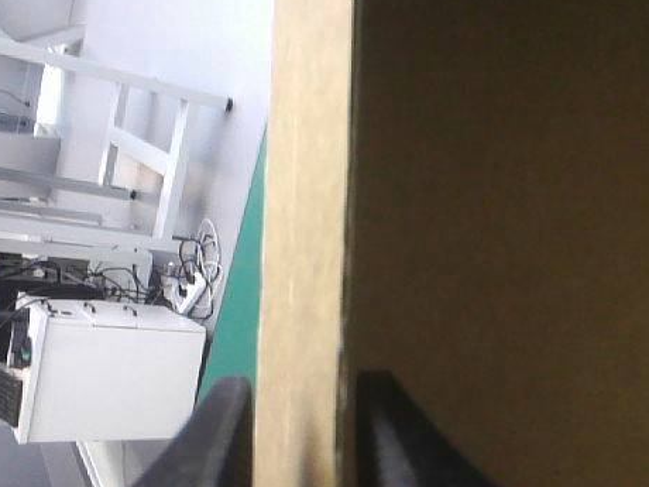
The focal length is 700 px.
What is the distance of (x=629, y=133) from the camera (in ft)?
0.566

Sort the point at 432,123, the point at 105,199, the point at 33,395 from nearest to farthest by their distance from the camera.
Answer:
the point at 432,123 < the point at 33,395 < the point at 105,199

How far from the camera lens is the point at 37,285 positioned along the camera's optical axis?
95.28 inches

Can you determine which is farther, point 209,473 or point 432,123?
point 432,123

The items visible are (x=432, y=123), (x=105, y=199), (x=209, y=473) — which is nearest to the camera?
(x=209, y=473)

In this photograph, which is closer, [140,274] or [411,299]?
[411,299]

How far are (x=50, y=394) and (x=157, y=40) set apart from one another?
5.393 ft

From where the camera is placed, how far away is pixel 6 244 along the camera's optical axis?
2.343 metres

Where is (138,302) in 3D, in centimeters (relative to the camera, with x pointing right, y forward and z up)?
(-69.8, 260.0, -22.3)

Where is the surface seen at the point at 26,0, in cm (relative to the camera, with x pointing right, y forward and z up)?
(-163.6, 379.2, 133.3)

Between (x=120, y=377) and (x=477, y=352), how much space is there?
7.154 feet

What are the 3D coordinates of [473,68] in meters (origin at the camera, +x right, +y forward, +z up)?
(0.034, 0.161, 0.040)

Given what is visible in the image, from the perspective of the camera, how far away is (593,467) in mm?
181

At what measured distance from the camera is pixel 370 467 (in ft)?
0.327

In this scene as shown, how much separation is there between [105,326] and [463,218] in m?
2.130

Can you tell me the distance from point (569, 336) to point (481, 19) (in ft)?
0.270

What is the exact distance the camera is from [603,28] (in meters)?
0.172

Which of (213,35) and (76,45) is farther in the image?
(76,45)

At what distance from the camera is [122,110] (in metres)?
3.071

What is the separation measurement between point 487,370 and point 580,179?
51mm

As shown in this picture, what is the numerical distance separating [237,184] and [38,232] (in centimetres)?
71.1

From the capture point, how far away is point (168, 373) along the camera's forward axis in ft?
7.532

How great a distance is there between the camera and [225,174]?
2.412 meters
